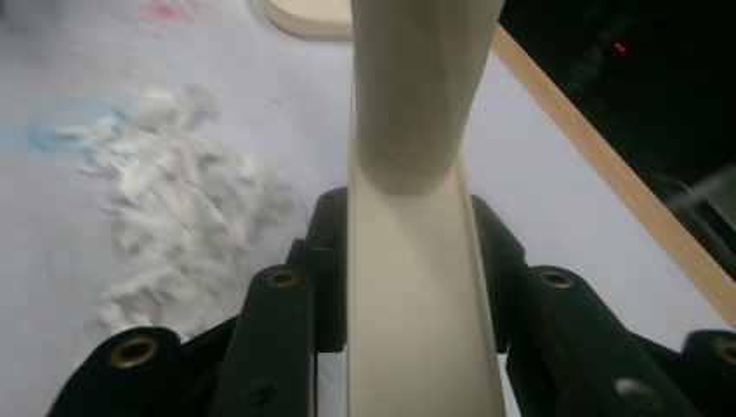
Of the brush at (417, 261) and the spot at (634, 84), which sits deeper in the scene?
the spot at (634, 84)
dist the brush at (417, 261) to the scraps at (174, 216) in centimetres?
16.3 cm
Please tell me the depth of the spot at (84, 202) as seen from the camera. Answer in centimetres.
18.8 cm
From where the camera sits, does the scraps at (174, 216) lie nearer than the spot at (217, 52)?
yes
the spot at (212, 360) further from lens than the spot at (292, 56)
no
How far back from the lens is the spot at (650, 249) in centimetres?
31.4 cm
How far from the camera would you say the spot at (604, 117) is in centimetres?
159.7 cm
